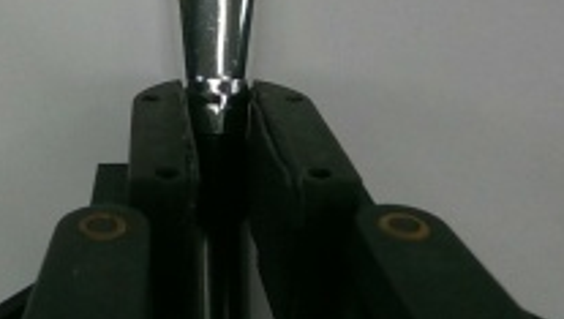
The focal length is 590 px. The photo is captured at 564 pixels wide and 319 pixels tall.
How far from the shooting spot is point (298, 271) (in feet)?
0.25

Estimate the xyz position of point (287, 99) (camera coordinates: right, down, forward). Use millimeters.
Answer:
(0, -9, 91)

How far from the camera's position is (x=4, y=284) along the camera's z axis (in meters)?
0.11

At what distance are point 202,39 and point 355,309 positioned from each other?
1.74 inches

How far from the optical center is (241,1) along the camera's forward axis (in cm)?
9.3

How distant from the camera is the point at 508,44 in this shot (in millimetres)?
119

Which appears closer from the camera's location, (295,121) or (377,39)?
(295,121)

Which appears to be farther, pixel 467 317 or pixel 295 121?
pixel 295 121

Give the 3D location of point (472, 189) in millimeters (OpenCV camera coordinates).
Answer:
(34, 5, 120)

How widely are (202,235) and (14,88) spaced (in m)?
0.05

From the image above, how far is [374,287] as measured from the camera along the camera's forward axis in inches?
2.62

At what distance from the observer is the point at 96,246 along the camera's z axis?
0.207ft

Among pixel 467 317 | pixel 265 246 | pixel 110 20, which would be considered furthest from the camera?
pixel 110 20

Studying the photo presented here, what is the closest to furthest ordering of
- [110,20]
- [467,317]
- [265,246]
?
[467,317], [265,246], [110,20]

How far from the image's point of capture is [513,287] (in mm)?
123

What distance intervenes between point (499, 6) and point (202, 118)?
2.48 inches

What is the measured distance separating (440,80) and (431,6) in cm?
1.4

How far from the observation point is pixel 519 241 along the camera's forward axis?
0.12 m

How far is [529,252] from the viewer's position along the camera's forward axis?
12.3 cm

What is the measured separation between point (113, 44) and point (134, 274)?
6.3cm

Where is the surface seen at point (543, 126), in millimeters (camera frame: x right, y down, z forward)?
(47, -7, 121)

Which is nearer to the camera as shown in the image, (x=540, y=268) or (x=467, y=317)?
(x=467, y=317)

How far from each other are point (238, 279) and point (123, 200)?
0.02m
